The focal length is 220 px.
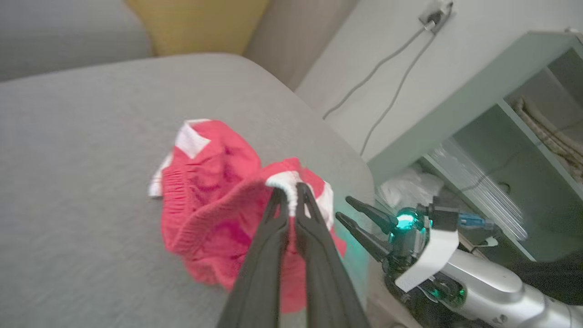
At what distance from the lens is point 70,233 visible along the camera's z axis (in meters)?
0.159

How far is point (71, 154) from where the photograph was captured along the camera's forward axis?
194 mm

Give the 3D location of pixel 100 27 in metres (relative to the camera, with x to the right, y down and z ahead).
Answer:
(-0.372, -0.287, 0.410)

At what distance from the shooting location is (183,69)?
38.9 centimetres

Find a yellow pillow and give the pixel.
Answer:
[200, 23]

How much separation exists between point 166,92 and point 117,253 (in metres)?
0.242

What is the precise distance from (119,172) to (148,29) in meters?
0.446

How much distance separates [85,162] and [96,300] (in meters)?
0.122

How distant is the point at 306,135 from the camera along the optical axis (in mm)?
512

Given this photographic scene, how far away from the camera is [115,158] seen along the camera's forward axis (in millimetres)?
215

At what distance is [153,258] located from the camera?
182mm

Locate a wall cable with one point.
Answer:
[401, 49]

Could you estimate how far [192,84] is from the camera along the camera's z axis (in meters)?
0.373

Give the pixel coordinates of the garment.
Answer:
(214, 205)

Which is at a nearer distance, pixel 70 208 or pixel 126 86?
pixel 70 208

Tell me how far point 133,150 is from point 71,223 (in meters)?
0.094

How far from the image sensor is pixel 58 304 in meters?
0.134

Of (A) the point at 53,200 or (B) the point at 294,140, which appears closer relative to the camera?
(A) the point at 53,200

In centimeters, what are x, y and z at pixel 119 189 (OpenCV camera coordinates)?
(-15.7, 1.4, 19.9)
